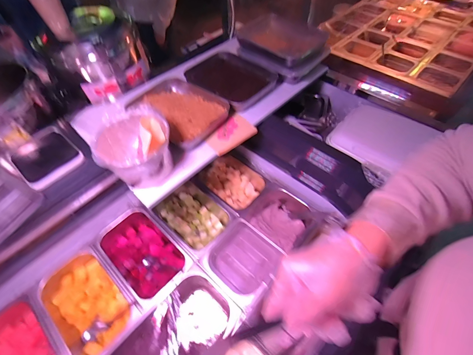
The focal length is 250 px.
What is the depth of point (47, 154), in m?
0.615
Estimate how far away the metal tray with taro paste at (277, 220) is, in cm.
74.0
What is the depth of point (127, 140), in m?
0.494
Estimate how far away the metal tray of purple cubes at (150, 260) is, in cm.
68.7
